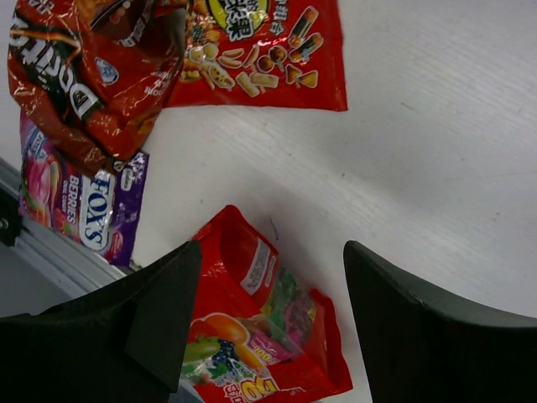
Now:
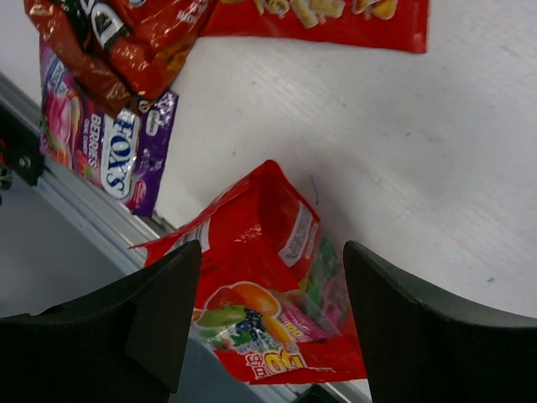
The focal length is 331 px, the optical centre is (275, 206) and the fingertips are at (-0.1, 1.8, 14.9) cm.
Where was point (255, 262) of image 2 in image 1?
[221, 294]
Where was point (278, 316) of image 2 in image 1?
[248, 343]
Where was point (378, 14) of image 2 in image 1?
[306, 84]
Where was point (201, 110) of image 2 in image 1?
[170, 166]
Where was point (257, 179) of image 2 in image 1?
[218, 222]
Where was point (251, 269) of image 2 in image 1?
[218, 301]
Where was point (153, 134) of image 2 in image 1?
[128, 189]
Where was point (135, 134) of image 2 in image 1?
[111, 191]
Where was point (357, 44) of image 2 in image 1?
[293, 106]
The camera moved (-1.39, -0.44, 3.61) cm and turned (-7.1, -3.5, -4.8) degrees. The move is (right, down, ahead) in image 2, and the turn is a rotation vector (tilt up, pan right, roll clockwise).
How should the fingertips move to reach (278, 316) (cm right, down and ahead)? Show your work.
In image 1: (248, 343)
Lens distortion: small
With the camera's turn undone = (248, 343) rotated by (7.1, 3.5, 4.8) degrees = (260, 295)
Disparity in y = 295 − 316 = -21 px
Pixels from centre = 295 − 206 = 89 px
Depth = (focal length × move down − pixels from centre × move ahead) ÷ disparity = (331 × (-0.44) − 89 × 3.61) ÷ (-21) = (-145.64 − 321.29) ÷ (-21) = -466.93 ÷ (-21) = 22.2 cm
Right of the camera = (x − centre x) × depth ÷ focal length = (278 − 275) × 22.2 ÷ 331 = 0.2 cm
Down from the camera = (y − centre y) × depth ÷ focal length = (316 − 206) × 22.2 ÷ 331 = 7.4 cm
Offset = (right, down, depth) − fingertips = (0.2, 7.4, 22.2) − (-0.1, 1.8, 14.9) = (0.3, 5.6, 7.3) cm
Between the fingers? no
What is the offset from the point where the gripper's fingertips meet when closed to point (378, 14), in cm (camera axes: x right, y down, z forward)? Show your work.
In image 1: (306, 84)
Lens distortion: small
With the camera's turn undone = (306, 84) rotated by (7.1, 3.5, 4.8) degrees = (341, 38)
Disparity in x = 341 − 378 = -37 px
Pixels from centre = 341 − 275 = 66 px
Depth = (focal length × move right − pixels from centre × move ahead) ÷ disparity = (331 × (-1.39) − 66 × 3.61) ÷ (-37) = (-460.09 − 238.26) ÷ (-37) = -698.35 ÷ (-37) = 18.9 cm
Right of the camera ≈ 6.0 cm
Down from the camera ≈ -11.1 cm
Offset = (right, down, depth) − fingertips = (6.0, -11.1, 18.9) − (-0.1, 1.8, 14.9) = (6.1, -12.9, 4.0) cm
Between the fingers? no
